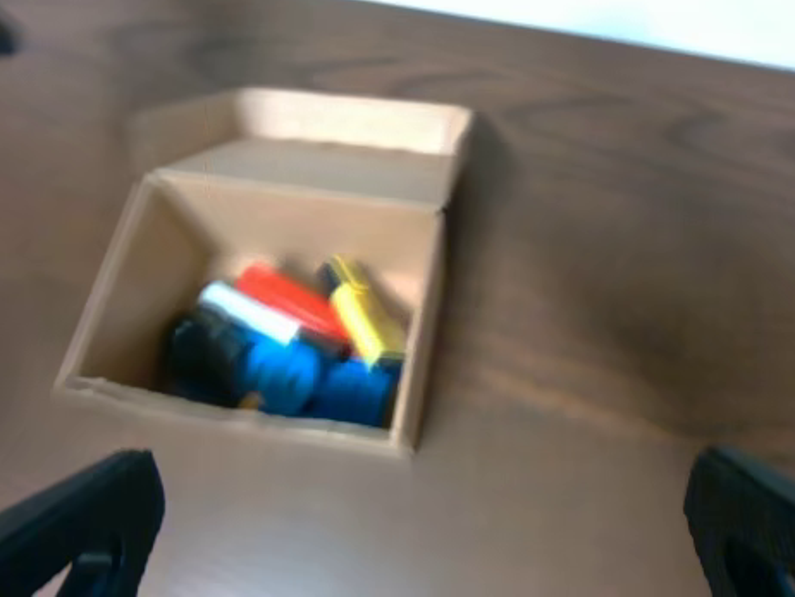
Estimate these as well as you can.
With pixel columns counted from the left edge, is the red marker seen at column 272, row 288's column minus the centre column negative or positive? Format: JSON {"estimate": "negative"}
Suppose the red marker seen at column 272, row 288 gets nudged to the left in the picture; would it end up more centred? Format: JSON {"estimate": "no"}
